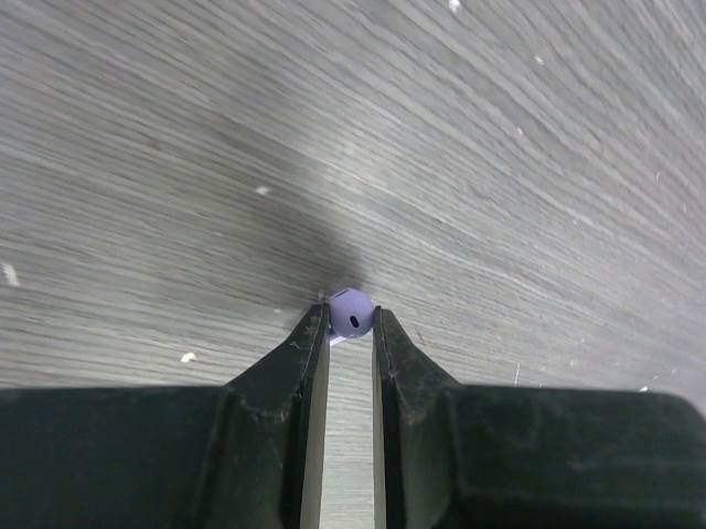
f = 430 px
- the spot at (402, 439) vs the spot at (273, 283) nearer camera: the spot at (402, 439)
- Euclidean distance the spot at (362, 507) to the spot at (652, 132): 0.239 metres
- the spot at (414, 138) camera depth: 0.133 metres
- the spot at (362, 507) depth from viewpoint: 0.251 metres
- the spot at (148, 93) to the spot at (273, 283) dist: 0.066 metres
